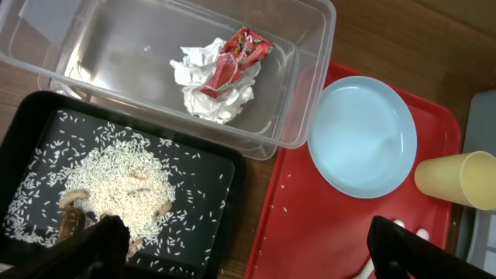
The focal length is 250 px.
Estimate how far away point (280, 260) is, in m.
0.347
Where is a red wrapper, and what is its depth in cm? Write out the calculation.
Pixel: (246, 49)
Edge pixels: (221, 51), (242, 73)
Apparent size = √((242 − 221)² + (73 − 51)²) = 30 px
Physical size ≈ 4.0 cm
Depth = focal length × physical size ÷ apparent size = 250 × 4.0 ÷ 30 = 33.3 cm
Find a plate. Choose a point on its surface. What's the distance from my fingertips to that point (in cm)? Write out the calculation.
Where the fingertips would meet: pixel (245, 229), depth ≈ 9.5 cm
Plate: pixel (362, 139), depth ≈ 39.4 cm
Ahead = object depth − fingertip depth = 39.4 − 9.5 = 29.9 cm
Right of the fingertips ≈ 18.0 cm
Down from the fingertips ≈ -3.4 cm
Distance = √(ahead² + right² + down²) = √(29.9² + 18.0² + (-3.4)²) = 35.1 cm
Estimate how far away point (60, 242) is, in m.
0.296
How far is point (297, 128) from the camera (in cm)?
29.5
